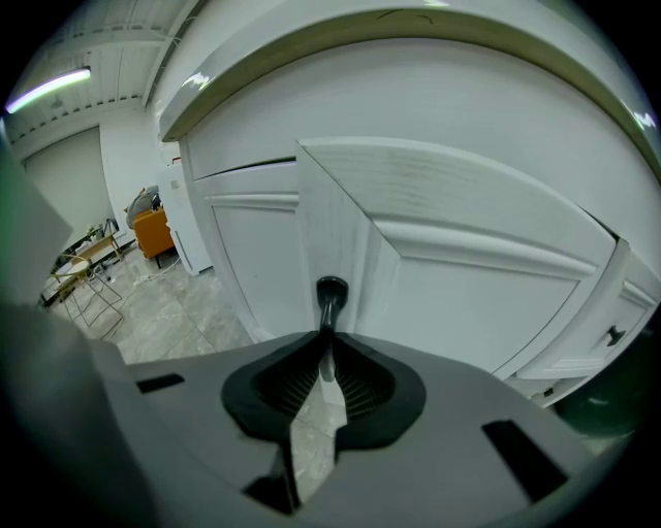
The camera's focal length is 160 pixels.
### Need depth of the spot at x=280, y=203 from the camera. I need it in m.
About 0.16 m.

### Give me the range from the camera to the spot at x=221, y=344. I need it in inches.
Roughly 23 in from the viewpoint.

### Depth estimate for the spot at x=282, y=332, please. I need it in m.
Roughly 0.35 m from the viewpoint.

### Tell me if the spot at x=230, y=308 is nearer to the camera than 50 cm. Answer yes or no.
no

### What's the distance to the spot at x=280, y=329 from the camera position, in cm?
Looks like 34 cm.

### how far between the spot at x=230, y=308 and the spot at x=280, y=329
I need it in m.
roughly 0.64 m

